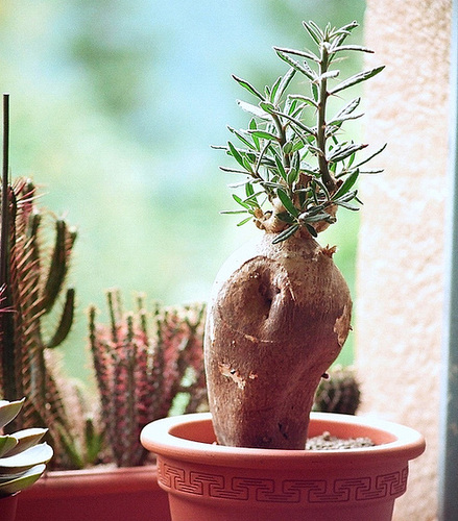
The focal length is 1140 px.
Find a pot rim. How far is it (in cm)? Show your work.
Pixel: (249, 456)
Opposite edges: (141, 440), (425, 444)
Size in pixels = sqrt((425 - 141)^2 + (444 - 440)^2) = 284 px
Physical size: about 13.8 cm
Depth = focal length * physical size / size in pixels = 1140 * 13.8 / 284 = 55.4 cm
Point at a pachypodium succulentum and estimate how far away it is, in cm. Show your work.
Pixel: (287, 259)
Opposite edges: (256, 444), (318, 28)
Size in pixels = sqrt((318 - 256)^2 + (444 - 28)^2) = 421 px
Physical size: about 20.8 cm
Depth = focal length * physical size / size in pixels = 1140 * 20.8 / 421 = 56.3 cm
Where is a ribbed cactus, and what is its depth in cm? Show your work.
Pixel: (145, 370)
Opposite edges: (120, 466), (160, 307)
Size in pixels = sqrt((160 - 120)^2 + (466 - 307)^2) = 164 px
Physical size: about 10.5 cm
Depth = focal length * physical size / size in pixels = 1140 * 10.5 / 164 = 73.0 cm
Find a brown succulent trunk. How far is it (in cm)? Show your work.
Pixel: (272, 340)
Opposite edges: (247, 446), (295, 236)
Size in pixels = sqrt((295 - 247)^2 + (446 - 236)^2) = 215 px
Physical size: about 10.6 cm
Depth = focal length * physical size / size in pixels = 1140 * 10.6 / 215 = 56.2 cm
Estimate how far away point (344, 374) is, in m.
0.82
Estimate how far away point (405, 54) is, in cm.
80.9
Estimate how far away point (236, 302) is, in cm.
56.1
